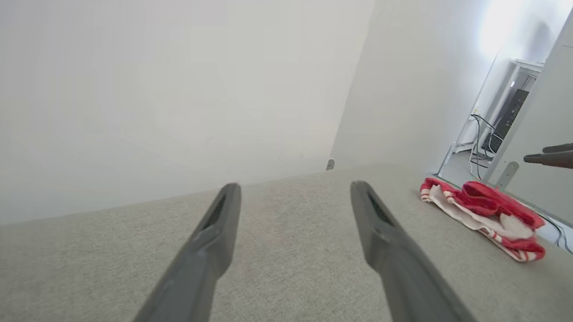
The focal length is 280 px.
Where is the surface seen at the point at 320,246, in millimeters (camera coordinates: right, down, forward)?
(36, 90, 295)

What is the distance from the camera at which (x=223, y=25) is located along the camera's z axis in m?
0.412

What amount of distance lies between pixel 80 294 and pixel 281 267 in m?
0.155

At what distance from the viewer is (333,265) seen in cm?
27.2

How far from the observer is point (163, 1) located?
35.2 cm

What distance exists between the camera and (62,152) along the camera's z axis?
14.62 inches

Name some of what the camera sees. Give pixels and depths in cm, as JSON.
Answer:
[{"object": "plain white wall", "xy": [164, 67], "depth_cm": 39.5}]

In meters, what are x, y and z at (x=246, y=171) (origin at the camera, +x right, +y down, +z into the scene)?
(-0.082, 0.021, 0.577)

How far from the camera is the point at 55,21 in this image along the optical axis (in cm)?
30.2

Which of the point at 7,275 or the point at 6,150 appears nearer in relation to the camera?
the point at 7,275

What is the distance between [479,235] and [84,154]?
562 millimetres

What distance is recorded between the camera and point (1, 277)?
209 mm

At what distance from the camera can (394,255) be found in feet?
0.241

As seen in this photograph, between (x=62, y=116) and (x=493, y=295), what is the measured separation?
1.780ft

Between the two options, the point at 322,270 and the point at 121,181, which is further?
the point at 121,181

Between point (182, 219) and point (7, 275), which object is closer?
point (7, 275)

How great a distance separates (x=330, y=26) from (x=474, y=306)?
50.2 centimetres

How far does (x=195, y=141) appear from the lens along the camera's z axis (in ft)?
1.567
